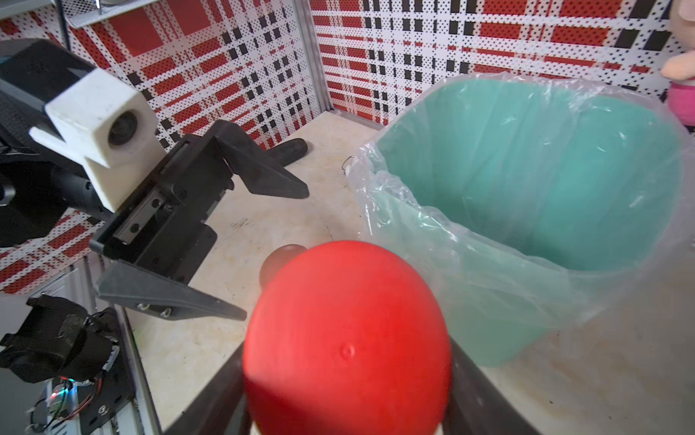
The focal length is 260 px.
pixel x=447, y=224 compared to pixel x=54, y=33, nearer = pixel x=447, y=224
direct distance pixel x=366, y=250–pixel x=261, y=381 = 48 mm
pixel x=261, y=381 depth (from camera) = 72 mm
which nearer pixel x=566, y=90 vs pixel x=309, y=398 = pixel x=309, y=398
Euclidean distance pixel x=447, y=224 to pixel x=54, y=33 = 722 mm
